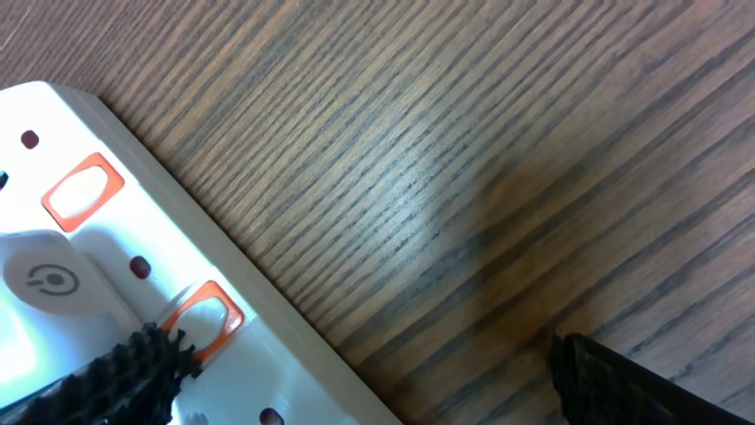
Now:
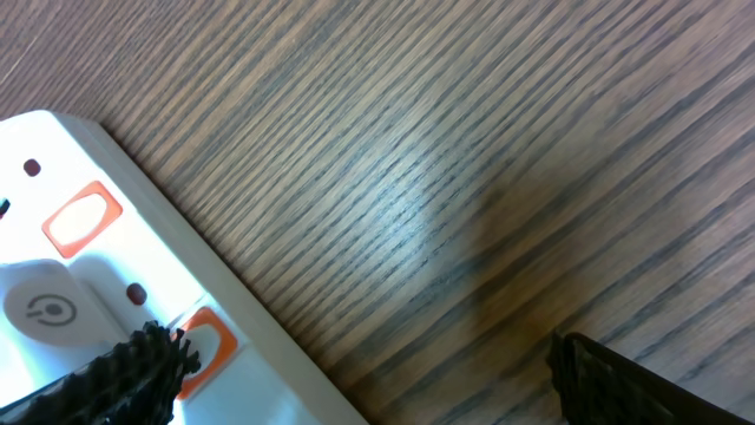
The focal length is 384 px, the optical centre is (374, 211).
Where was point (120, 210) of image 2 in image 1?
[122, 183]
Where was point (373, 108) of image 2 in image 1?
[382, 74]
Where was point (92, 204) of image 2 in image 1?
[93, 177]
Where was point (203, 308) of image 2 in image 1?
[209, 282]
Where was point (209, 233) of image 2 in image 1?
[213, 207]
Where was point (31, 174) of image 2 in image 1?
[28, 146]
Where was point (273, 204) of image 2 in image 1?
[278, 177]
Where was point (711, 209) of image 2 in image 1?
[741, 174]
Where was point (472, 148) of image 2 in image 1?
[486, 114]
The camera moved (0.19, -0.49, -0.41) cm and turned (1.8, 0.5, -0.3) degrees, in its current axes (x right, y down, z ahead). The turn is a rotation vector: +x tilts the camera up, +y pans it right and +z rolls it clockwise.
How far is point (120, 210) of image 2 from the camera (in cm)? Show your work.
Match in image 1: (122, 183)
Lens distortion: small
With the camera's turn undone = (122, 183) rotated by (-1.8, -0.5, 0.3) degrees = (118, 194)
Shift in y = 194 − 210 = -16 px
Pixels from centre = 194 − 211 = -17 px
Depth = (focal length × move down − pixels from centre × move ahead) ÷ shift = (384 × (-0.49) − (-17) × (-0.41)) ÷ (-16) = (-188.16 − 6.97) ÷ (-16) = -195.13 ÷ (-16) = 12.2 cm
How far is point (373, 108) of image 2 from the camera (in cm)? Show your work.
Match in image 1: (382, 74)
Lens distortion: small
With the camera's turn undone = (382, 74) rotated by (-1.8, -0.5, 0.3) degrees = (379, 88)
Shift in y = 88 − 108 = -20 px
Pixels from centre = 88 − 211 = -123 px
Depth = (focal length × move down − pixels from centre × move ahead) ÷ shift = (384 × (-0.49) − (-123) × (-0.41)) ÷ (-20) = (-188.16 − 50.43) ÷ (-20) = -238.59 ÷ (-20) = 11.9 cm
